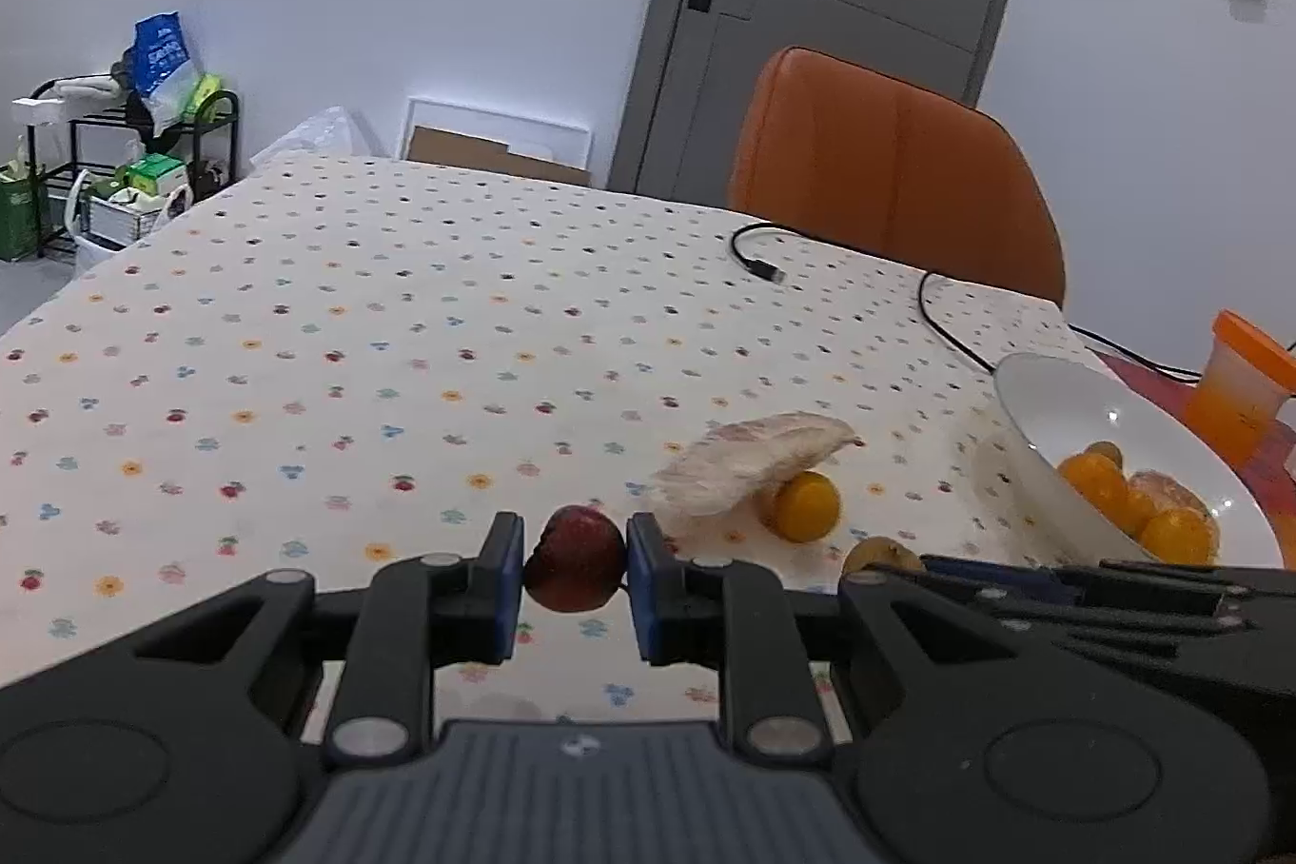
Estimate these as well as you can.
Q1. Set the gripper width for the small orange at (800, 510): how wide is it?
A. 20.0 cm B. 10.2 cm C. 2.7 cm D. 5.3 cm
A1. C.

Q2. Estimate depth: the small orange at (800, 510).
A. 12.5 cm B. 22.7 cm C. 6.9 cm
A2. B.

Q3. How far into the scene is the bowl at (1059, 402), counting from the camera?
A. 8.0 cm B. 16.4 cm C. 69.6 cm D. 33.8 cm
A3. D.

